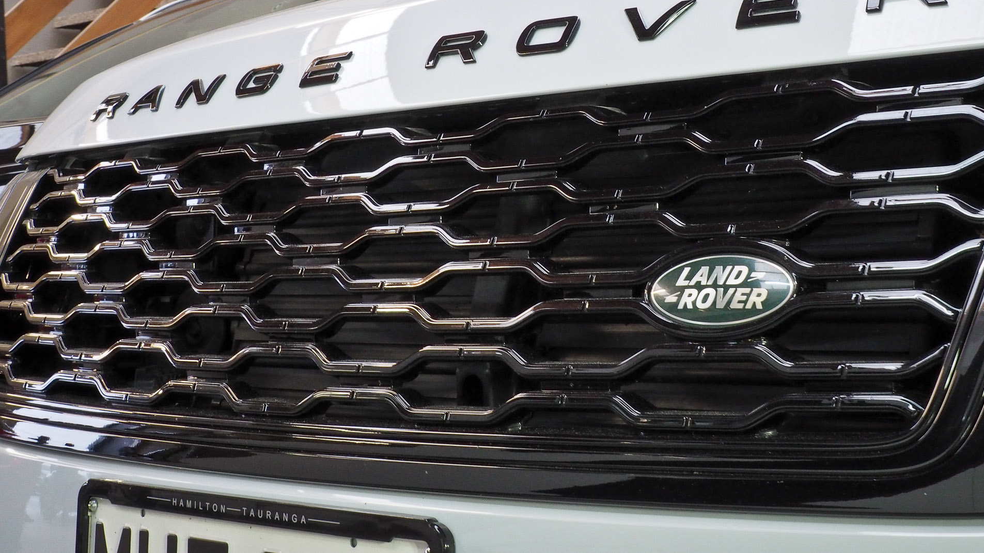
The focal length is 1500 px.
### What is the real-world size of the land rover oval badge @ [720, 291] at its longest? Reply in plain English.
About 0.105 m, I think.

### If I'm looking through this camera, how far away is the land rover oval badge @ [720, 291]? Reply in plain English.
It's roughly 1.089 m from the lens.

